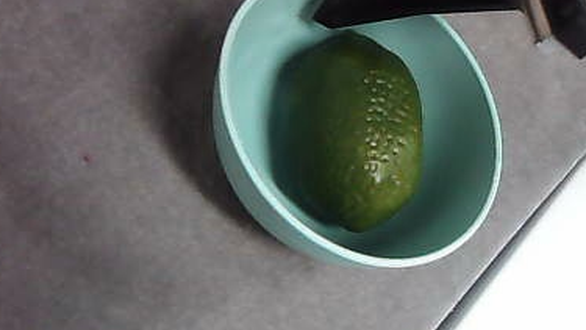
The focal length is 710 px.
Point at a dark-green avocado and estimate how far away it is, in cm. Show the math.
Pixel: (353, 132)
Edges: (354, 33), (354, 230)
Span in pixels = 230 − 33 = 197 px
Actual span ≈ 8.0 cm
Depth = focal length × actual span ÷ span in pixels = 710 × 8.0 ÷ 197 = 28.8 cm
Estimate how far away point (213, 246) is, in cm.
27.7
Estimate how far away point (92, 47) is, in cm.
27.2
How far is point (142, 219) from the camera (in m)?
0.265
